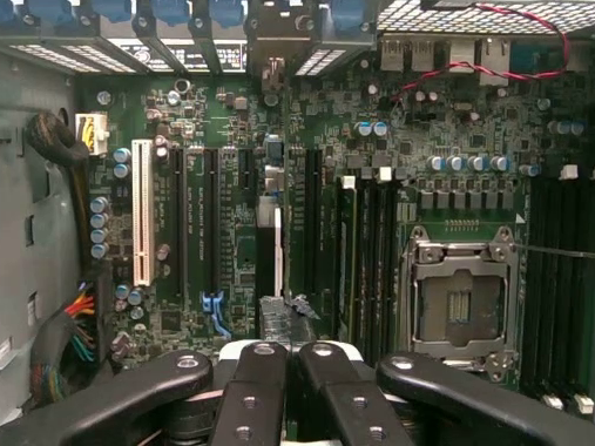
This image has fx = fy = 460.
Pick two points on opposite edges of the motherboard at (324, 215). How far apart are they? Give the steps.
Physical span ≈ 28.0 cm
Opposite edges: (92, 207), (543, 224)
Span in the image = √((543 - 92)² + (224 - 207)²) = 451 px
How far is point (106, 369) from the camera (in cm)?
26.0
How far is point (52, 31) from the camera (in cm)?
16.6
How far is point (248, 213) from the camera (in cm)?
28.4
